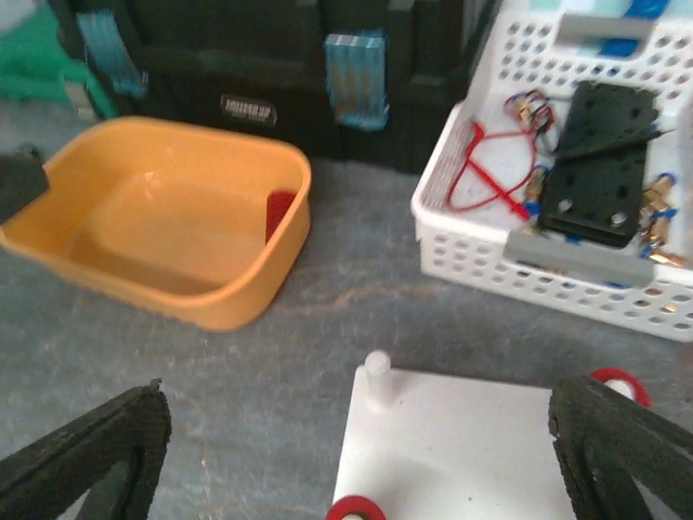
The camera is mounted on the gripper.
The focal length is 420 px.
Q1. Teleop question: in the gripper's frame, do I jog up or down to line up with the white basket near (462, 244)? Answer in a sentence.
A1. To aim directly at the white basket near (462, 244), the end effector must shift, in its own frame, down.

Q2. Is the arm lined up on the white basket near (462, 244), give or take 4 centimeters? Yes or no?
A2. no

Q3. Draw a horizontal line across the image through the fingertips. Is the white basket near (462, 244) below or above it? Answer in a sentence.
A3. In the image, the white basket near (462, 244) is above the fingertips.

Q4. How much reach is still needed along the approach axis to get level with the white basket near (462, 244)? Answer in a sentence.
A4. In the gripper's forward direction, the gap from the tips to the white basket near (462, 244) measures 0.188 meters.

